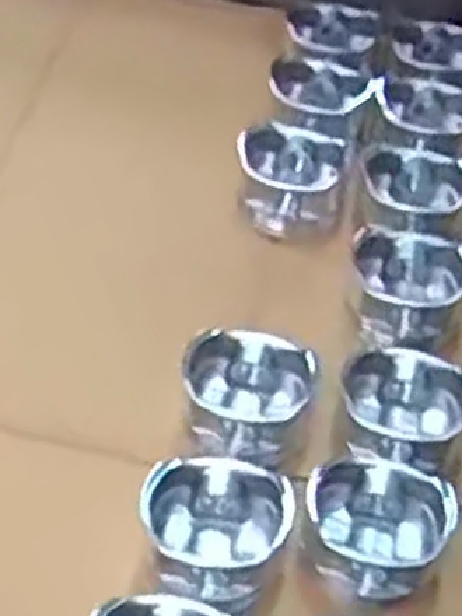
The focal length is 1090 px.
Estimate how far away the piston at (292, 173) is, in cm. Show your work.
Edge pixels: (280, 122), (280, 240)
Real size ≈ 8.3 cm
Size in pixels = 240 - 122 = 118 px
Depth = focal length * real size / size in pixels = 1090 * 8.3 / 118 = 76.7 cm
